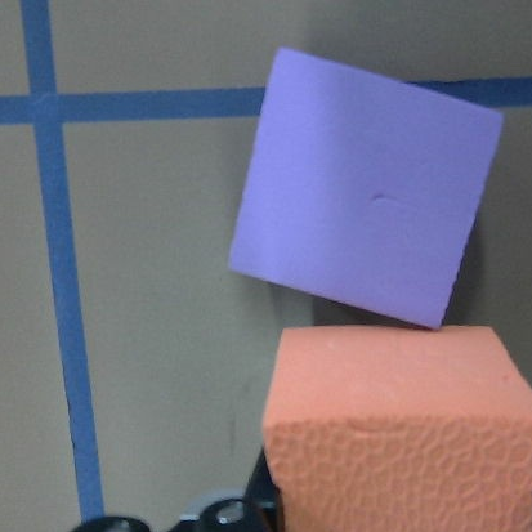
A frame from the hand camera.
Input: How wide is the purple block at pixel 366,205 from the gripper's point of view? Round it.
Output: Approx. 6 cm
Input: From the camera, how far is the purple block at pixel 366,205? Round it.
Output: Approx. 16 cm
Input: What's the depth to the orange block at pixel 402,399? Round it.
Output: Approx. 13 cm
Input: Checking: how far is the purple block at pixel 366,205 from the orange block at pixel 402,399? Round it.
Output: Approx. 5 cm
